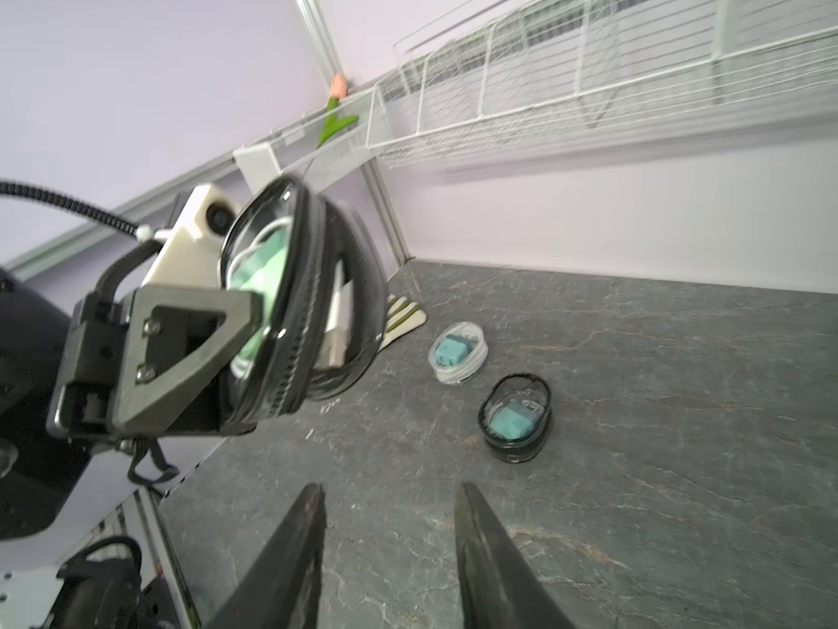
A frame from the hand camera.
**Question:** Distance from the end of the fingers to the mint charger, please.
**Answer:** 10.0 cm.

